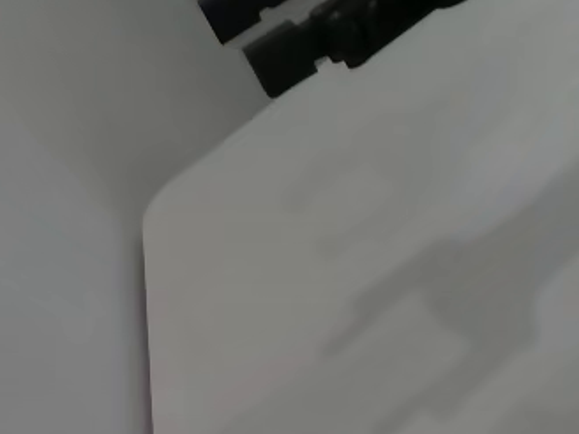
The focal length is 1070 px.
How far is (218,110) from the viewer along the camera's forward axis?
1019 mm

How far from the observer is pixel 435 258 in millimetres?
492

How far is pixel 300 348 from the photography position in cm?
51.3

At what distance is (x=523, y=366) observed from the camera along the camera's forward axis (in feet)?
1.38

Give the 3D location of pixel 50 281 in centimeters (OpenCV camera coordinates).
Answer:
(-13.1, 3.5, 58.2)

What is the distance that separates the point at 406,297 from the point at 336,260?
6.1 centimetres

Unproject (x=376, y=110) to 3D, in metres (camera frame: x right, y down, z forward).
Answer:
(0.048, -0.058, 0.603)

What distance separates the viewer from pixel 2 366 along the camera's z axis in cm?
50.1

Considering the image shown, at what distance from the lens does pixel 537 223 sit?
1.519 feet

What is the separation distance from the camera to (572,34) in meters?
0.53

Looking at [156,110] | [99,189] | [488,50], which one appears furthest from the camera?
[156,110]

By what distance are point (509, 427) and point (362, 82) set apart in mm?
277

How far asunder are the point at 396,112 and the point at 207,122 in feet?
1.30

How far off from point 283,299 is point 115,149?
258mm

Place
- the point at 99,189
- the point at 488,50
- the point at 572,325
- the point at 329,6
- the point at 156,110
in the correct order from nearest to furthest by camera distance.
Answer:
the point at 329,6, the point at 572,325, the point at 488,50, the point at 99,189, the point at 156,110

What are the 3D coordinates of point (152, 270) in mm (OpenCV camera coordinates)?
(-83, 32, 647)

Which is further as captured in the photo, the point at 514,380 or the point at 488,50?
the point at 488,50

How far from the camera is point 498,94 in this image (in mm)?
537

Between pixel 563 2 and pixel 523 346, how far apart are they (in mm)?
201

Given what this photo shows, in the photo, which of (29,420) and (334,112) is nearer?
(29,420)

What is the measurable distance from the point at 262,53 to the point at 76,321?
35.0 centimetres

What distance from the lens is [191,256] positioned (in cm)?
62.8

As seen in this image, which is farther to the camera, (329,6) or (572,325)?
(572,325)
